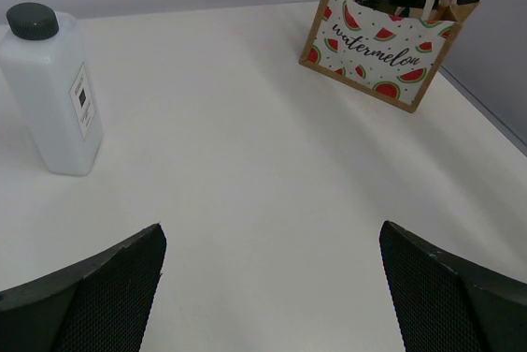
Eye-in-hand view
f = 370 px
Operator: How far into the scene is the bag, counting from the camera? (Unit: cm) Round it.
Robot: 54
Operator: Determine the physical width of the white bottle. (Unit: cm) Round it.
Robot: 7
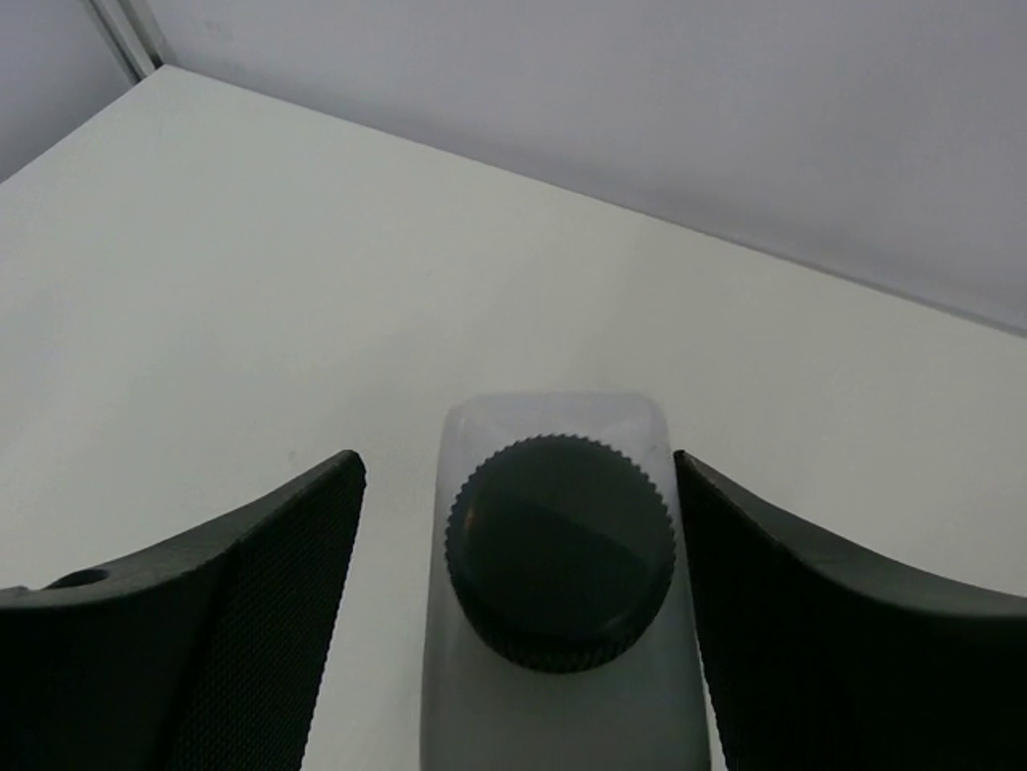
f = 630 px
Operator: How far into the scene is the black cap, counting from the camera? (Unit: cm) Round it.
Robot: 9
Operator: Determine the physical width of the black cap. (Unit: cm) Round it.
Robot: 3
